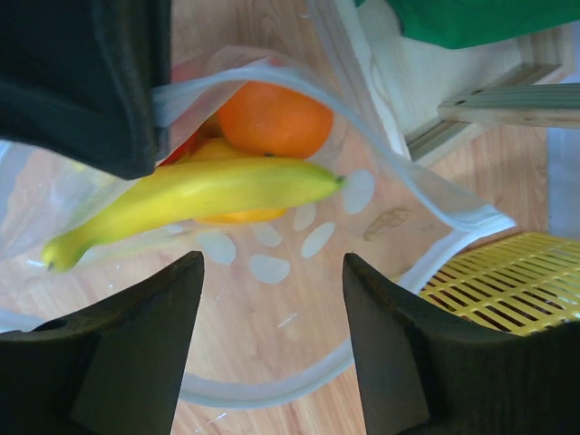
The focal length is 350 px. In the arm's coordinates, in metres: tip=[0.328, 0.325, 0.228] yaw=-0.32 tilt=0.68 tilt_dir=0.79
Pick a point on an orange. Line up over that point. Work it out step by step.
Orange: at (266, 118)
Where the gripper would land: (233, 213)
Error right in the image ≈ 0.022 m
Error up in the image ≈ 0.058 m
Image right, in the arm's axes = (cos(yaw), sin(yaw)) = (cos(-0.32), sin(-0.32)) = (0.949, -0.315)
Image up, in the arm's axes = (-sin(yaw), cos(yaw)) = (0.315, 0.949)
Move = error right × image right + error up × image up = 0.022 × (0.949, -0.315) + 0.058 × (0.315, 0.949) = (0.039, 0.048) m
Goal = tip + move = (0.328, 0.325) + (0.039, 0.048) = (0.367, 0.373) m
Length of the move = √(0.039² + 0.048²) = 0.062 m
Already lined up (within 0.02 m)? 0.062 ≥ 0.02, so no
